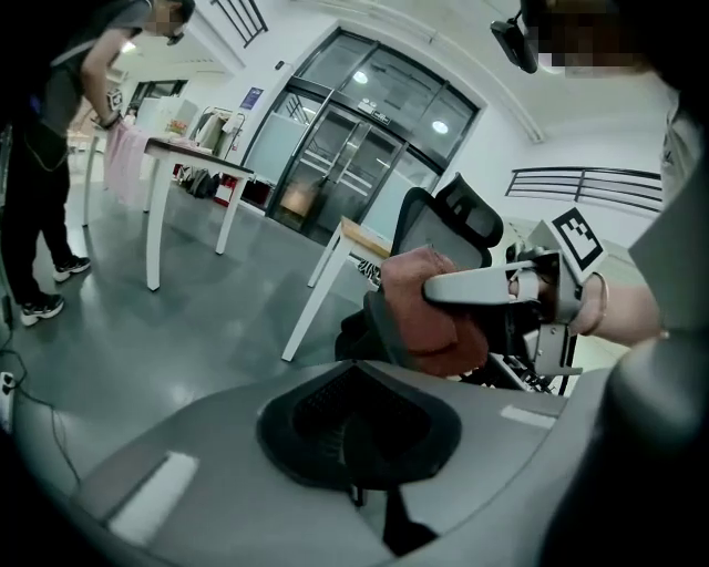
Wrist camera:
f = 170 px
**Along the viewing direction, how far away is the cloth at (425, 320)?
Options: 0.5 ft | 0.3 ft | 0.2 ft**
0.5 ft

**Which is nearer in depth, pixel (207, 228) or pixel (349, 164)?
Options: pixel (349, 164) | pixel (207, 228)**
pixel (207, 228)

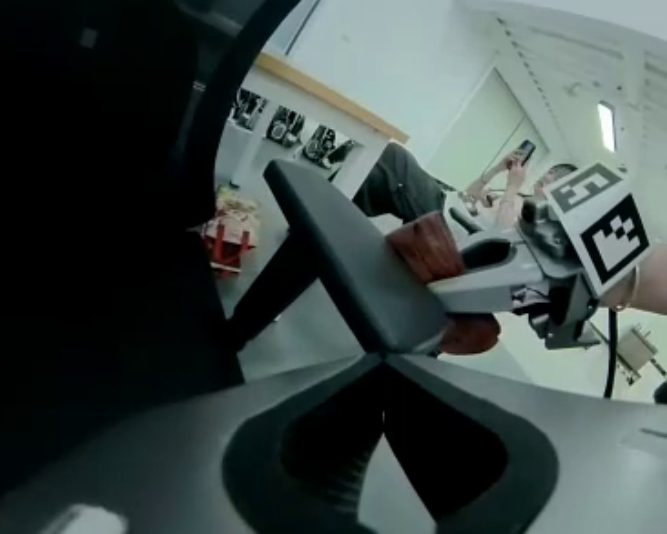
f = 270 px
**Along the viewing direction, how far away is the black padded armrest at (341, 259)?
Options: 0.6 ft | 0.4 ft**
0.6 ft

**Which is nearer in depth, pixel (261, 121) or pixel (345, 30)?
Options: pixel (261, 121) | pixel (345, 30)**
pixel (261, 121)

